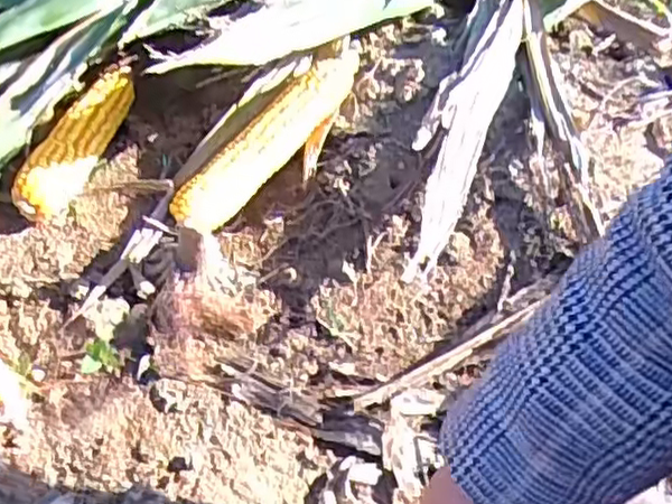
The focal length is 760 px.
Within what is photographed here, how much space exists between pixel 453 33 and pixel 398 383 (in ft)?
1.31

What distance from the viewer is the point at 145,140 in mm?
776

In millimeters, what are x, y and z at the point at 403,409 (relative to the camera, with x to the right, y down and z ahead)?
(53, 124, 605)

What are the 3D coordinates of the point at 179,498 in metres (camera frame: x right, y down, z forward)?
(-0.111, 0.176, 0.537)

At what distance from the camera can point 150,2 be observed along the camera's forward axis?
2.308 ft

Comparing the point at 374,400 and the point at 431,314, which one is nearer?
the point at 374,400

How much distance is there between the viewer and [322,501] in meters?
0.55

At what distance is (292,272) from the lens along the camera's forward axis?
66.5 cm

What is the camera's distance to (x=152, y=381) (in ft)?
1.94

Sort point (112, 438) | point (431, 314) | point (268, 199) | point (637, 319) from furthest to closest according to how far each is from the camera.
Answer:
point (268, 199) > point (431, 314) > point (112, 438) > point (637, 319)

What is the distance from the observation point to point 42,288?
0.64 meters

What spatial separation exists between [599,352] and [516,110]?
492 millimetres

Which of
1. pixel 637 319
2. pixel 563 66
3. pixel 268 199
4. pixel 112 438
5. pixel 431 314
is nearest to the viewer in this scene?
pixel 637 319

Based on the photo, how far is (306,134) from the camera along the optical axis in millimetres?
733

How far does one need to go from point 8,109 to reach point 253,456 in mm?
355

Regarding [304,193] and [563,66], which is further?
[563,66]

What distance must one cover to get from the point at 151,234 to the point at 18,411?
7.81 inches

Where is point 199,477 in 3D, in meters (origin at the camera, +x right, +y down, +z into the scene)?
(-0.099, 0.164, 0.549)

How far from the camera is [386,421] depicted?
0.58 metres

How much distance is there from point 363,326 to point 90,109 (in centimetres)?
33.4

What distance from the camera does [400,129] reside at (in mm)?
733

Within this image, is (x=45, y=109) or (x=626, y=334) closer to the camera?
(x=626, y=334)
